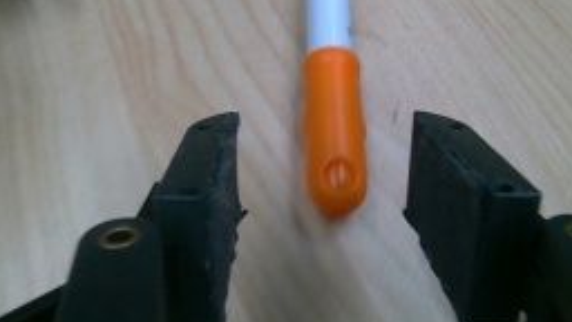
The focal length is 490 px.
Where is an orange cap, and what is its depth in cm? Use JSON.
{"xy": [336, 171], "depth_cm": 12.9}
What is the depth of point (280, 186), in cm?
13.6
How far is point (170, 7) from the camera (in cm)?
16.5
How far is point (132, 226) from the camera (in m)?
0.07
